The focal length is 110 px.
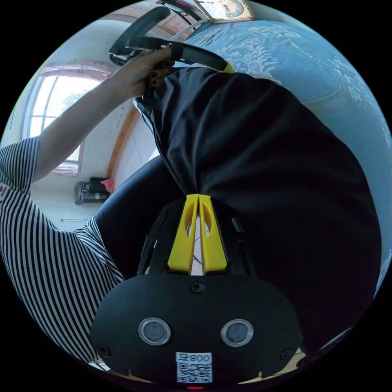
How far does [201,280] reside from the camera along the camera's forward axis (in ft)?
0.154

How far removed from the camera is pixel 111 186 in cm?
307.0

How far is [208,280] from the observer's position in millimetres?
46

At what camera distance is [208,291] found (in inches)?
1.68
